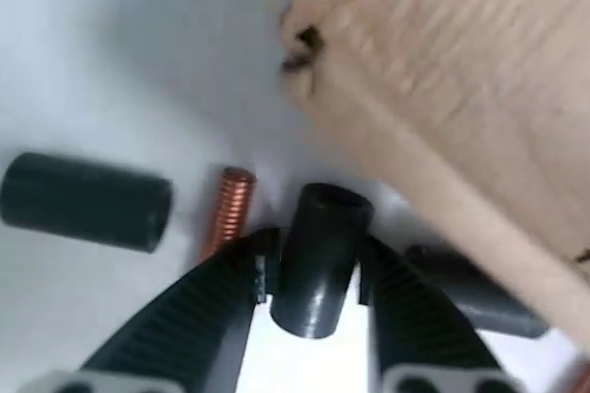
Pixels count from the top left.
I need the length of the black sleeve. [millimeters] Answer: 36 millimetres
How wide is the black sleeve, for grasping purposes? [millimeters] Answer: 17 millimetres
Give the depth of the copper bolt relative to the camera. [millimeters] Answer: 106 millimetres
